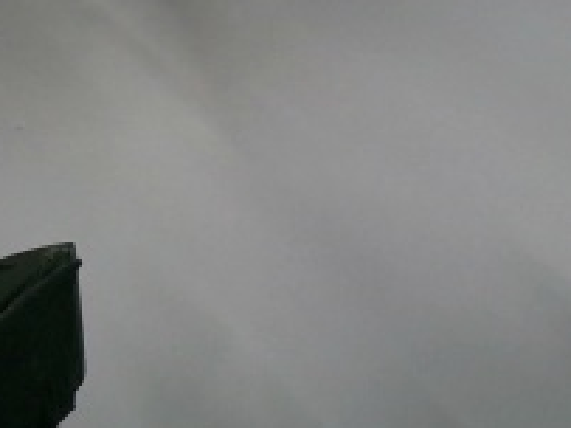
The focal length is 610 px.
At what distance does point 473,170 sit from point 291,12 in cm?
9.2

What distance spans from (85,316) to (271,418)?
0.052 m

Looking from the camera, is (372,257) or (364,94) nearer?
(372,257)

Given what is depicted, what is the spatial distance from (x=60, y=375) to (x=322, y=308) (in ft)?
0.245

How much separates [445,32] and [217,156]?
0.091 metres

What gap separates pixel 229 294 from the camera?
0.493 ft

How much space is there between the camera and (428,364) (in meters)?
0.135

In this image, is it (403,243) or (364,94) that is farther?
(364,94)

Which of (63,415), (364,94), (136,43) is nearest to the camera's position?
(63,415)

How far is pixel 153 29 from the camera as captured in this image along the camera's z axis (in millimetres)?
216

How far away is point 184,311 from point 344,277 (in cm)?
4.0

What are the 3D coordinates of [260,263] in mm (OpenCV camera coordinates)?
(-6, 12, 155)

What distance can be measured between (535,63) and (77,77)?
0.149 metres

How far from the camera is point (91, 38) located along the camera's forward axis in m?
0.216

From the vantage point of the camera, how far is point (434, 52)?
0.200m

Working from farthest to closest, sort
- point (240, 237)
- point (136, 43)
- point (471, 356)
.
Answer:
1. point (136, 43)
2. point (240, 237)
3. point (471, 356)

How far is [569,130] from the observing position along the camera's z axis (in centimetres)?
17.5

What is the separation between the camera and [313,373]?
0.136m

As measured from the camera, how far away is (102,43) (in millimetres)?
213

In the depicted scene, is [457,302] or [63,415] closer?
[63,415]

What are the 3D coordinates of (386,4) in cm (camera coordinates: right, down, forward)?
(3.6, -7.5, 21.7)

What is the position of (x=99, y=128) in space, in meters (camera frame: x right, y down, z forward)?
(-0.056, -0.026, 0.188)

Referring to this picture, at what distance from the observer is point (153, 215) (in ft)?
0.545
